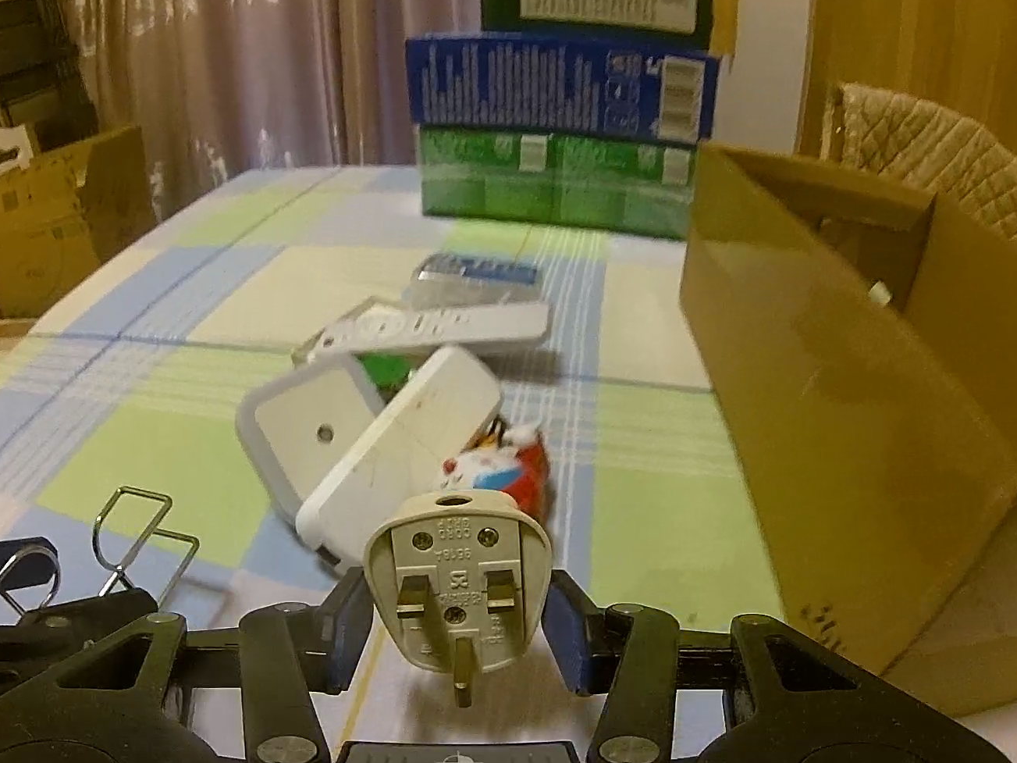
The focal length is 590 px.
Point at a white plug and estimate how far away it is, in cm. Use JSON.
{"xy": [456, 570], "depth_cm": 13.4}
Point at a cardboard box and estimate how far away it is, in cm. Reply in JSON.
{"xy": [49, 221], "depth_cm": 93.8}
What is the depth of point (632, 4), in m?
0.373
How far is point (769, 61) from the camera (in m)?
0.630
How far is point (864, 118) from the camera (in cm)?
48.0
